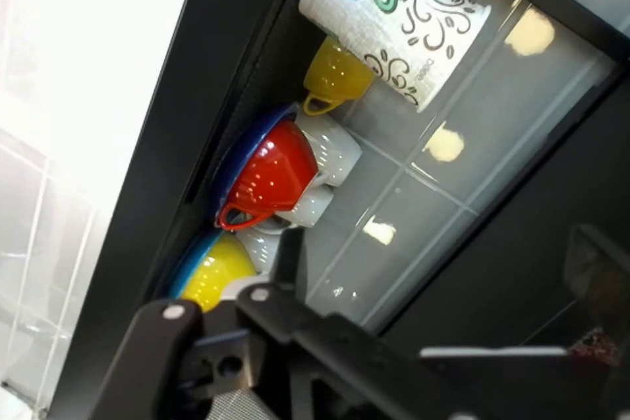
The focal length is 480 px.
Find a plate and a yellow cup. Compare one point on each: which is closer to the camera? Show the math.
Plate: at (253, 137), depth ≈ 38.7 cm
Yellow cup: at (337, 78), depth ≈ 53.8 cm
Comparison: 38.7 < 53.8
Answer: plate
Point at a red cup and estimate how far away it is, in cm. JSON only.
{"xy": [279, 171], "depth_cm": 41.1}
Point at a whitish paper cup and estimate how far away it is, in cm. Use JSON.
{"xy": [405, 23], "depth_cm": 31.2}
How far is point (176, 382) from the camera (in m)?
0.091
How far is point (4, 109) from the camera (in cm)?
80.2
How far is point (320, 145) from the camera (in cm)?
59.4
